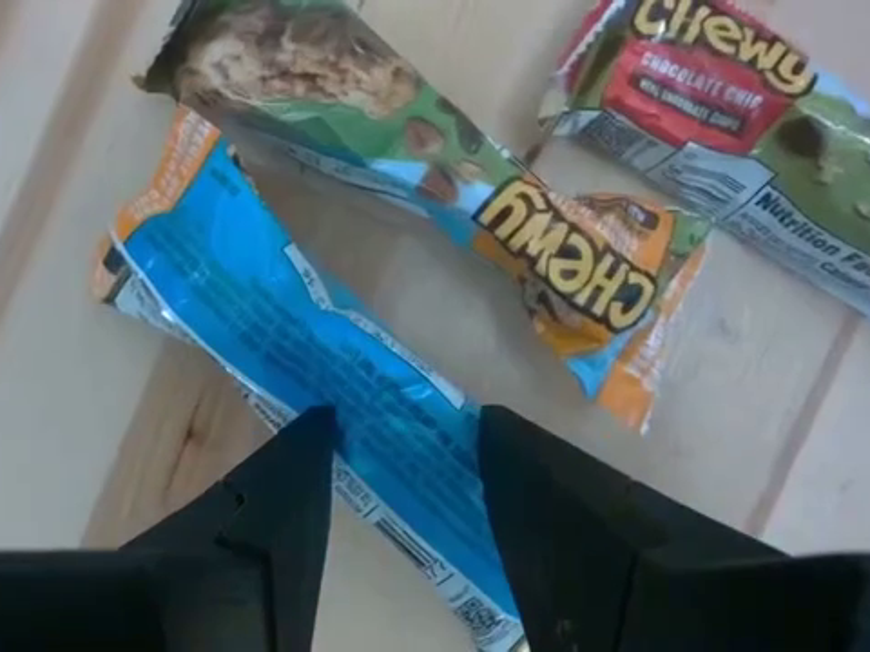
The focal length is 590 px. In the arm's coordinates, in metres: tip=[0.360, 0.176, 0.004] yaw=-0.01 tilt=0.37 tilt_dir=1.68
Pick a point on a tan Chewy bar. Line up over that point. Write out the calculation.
Tan Chewy bar: pixel (497, 182)
Spot straight below the gripper: (409, 429)
Gap right in the picture ≈ 0.015 m
Gap up in the picture ≈ 0.043 m
Picture right, in the arm's axes = (cos(yaw), sin(yaw)) = (cos(-0.01), sin(-0.01)) = (1.000, -0.010)
Picture up, in the arm's axes = (-sin(yaw), cos(yaw)) = (0.010, 1.000)
Move = gap right × picture right + gap up × picture up = 0.015 × (1.000, -0.010) + 0.043 × (0.010, 1.000) = (0.015, 0.043) m
New position = tip + move = (0.360, 0.176) + (0.015, 0.043) = (0.375, 0.219) m
Distance to move = √(0.015² + 0.043²) = 0.046 m
Lined up already (within 0.02 m)? 0.046 ≥ 0.02, so no
